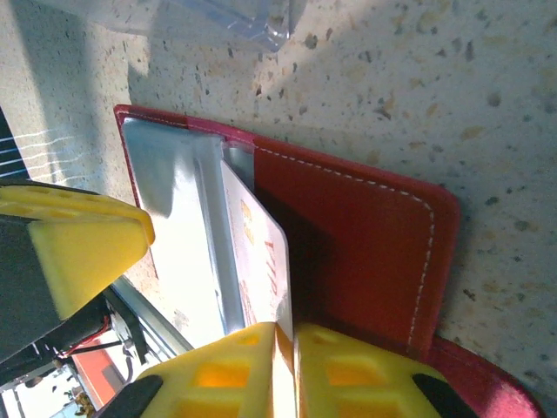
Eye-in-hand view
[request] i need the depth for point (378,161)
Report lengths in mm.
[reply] Roughly 78 millimeters from the viewpoint.
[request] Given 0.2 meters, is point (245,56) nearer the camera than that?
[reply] yep
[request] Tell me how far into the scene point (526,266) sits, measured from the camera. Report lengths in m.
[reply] It's roughly 0.063 meters from the lens.
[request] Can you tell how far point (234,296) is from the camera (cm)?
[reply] I'd estimate 13.7 centimeters.
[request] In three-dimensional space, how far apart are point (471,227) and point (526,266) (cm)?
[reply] It comes to 1.2 centimeters.
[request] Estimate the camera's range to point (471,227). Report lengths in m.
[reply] Depth: 0.068 meters.
